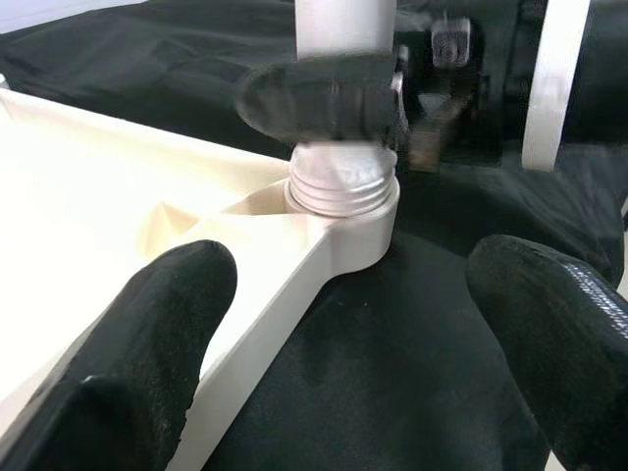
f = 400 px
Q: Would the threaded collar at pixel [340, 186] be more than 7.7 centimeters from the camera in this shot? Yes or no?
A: yes
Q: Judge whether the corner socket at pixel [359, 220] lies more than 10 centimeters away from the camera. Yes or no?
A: yes
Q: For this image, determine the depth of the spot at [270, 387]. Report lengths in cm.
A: 14.7 centimeters
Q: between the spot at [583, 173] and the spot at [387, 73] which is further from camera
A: the spot at [583, 173]
